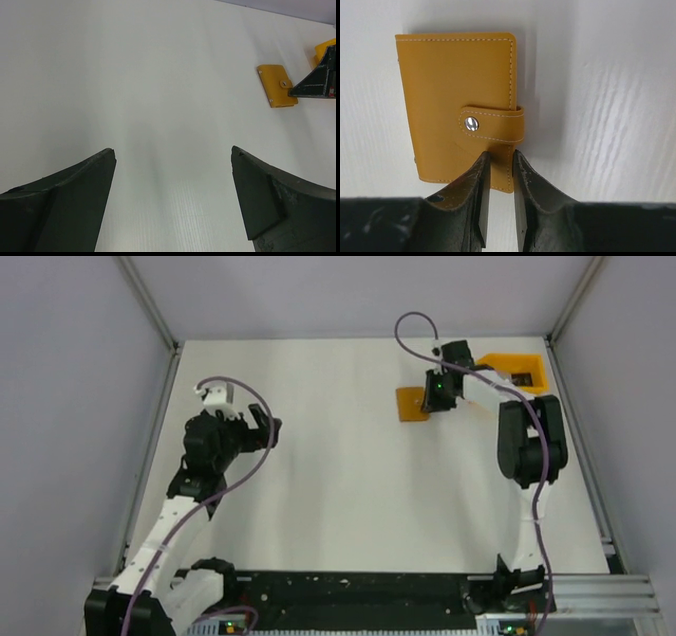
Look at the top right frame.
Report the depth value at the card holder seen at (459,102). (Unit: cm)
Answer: The card holder seen at (459,102) sits about 13.3 centimetres away.
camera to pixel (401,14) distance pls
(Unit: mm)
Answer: About 137 millimetres from the camera.
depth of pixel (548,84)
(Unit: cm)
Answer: The depth is 13.0 centimetres.
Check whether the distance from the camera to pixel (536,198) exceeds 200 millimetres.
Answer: No.
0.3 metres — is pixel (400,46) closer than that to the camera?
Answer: Yes.
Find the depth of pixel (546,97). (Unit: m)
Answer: 0.133 metres, roughly.
